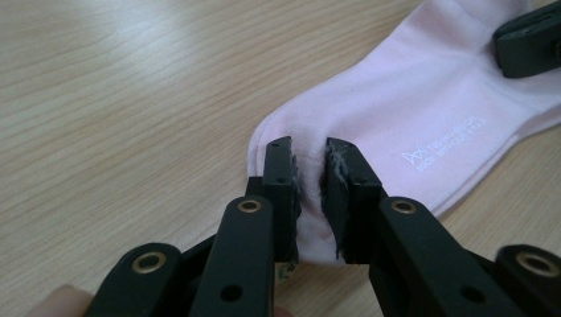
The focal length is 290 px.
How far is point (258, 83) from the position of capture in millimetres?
141

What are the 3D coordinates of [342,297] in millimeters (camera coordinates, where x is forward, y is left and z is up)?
(96, -21, -47)

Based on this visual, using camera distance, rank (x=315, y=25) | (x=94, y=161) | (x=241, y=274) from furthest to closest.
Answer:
(x=315, y=25) > (x=94, y=161) > (x=241, y=274)

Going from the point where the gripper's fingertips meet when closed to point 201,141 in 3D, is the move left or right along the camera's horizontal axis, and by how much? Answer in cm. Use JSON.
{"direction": "left", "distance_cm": 4.3}

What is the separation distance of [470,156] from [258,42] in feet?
0.378

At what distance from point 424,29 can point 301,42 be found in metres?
0.066

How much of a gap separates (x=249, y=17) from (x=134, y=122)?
90 millimetres

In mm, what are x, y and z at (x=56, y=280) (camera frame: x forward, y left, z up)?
(91, 72, -39)

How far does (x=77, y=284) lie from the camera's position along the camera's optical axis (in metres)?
0.091

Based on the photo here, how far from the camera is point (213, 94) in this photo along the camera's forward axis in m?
0.135

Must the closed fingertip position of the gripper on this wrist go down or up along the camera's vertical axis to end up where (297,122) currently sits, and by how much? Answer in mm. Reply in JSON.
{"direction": "up", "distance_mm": 21}

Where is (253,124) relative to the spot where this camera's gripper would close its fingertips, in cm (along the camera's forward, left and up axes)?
(1.4, 2.2, 2.2)

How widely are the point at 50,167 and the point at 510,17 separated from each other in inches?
8.79

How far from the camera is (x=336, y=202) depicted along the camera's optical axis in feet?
0.273

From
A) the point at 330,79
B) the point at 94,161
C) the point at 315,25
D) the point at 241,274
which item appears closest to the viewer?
the point at 241,274

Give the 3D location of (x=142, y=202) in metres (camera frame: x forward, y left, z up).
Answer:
(0.106, 0.051, -0.016)

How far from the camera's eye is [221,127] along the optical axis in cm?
12.6

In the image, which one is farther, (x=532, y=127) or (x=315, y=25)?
(x=315, y=25)

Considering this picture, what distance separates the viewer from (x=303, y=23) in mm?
168

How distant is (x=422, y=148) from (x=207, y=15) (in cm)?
13.6

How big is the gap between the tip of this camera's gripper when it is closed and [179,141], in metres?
0.055

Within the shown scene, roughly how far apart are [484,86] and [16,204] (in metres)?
0.203

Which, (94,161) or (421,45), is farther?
(421,45)

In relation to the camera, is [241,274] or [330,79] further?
[330,79]

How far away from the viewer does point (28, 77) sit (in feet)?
0.429

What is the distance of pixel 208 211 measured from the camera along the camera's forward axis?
0.107 metres

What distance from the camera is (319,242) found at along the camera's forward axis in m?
0.089
